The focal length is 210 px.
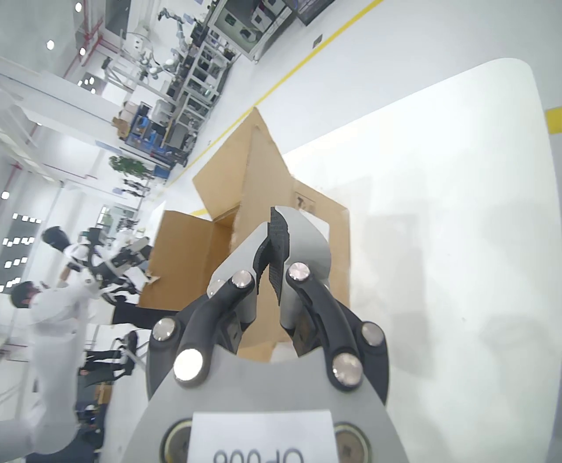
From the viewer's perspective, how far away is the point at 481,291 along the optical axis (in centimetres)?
22.5

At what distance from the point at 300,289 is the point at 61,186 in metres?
8.64

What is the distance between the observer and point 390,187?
14.10 inches

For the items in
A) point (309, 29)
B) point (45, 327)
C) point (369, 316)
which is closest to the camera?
point (369, 316)

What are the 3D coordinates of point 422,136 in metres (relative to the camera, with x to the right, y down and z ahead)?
(0.248, -0.145, 0.334)

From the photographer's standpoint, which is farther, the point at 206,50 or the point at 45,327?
the point at 206,50

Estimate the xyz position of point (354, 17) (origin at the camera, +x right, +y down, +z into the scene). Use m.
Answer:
(0.683, -1.741, 1.634)

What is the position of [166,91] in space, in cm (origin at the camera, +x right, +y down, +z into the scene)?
(-272.1, -334.7, 518.5)

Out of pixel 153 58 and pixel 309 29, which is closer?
pixel 309 29

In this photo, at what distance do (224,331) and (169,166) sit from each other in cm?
709.6

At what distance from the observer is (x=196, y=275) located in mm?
510

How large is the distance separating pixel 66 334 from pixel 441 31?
6.428ft

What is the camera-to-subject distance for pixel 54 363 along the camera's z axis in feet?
1.31

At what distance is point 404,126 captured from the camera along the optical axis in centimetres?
36.6

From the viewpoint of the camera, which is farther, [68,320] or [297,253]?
[68,320]

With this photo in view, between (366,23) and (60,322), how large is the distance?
2.37 m

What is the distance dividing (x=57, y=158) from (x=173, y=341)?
8.73 m

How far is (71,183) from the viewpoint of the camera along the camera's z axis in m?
6.03

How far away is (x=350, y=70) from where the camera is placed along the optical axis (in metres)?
1.49

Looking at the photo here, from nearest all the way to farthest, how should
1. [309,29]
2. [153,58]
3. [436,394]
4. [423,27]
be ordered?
[436,394], [423,27], [309,29], [153,58]

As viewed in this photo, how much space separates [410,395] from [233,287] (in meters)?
0.32

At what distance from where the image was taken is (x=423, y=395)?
0.780ft

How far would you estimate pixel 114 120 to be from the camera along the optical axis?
5546mm
